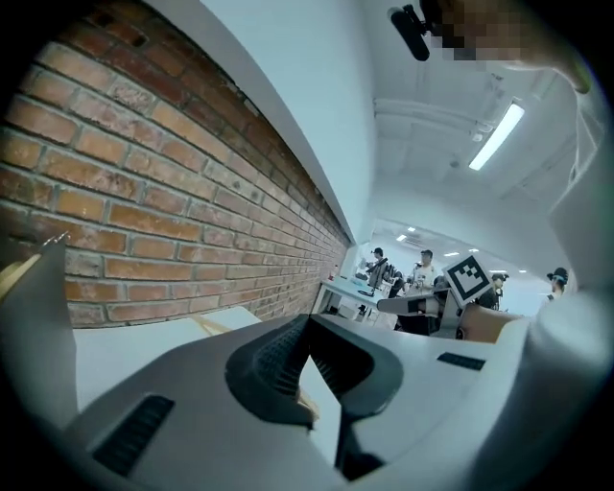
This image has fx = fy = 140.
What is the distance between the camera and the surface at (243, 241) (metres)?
0.506

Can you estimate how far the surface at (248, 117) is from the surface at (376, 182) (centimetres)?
294.5

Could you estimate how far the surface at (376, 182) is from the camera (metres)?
2.649

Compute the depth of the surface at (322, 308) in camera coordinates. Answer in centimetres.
235.1

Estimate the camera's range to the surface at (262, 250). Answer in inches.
24.3

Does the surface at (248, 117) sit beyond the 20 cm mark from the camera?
yes

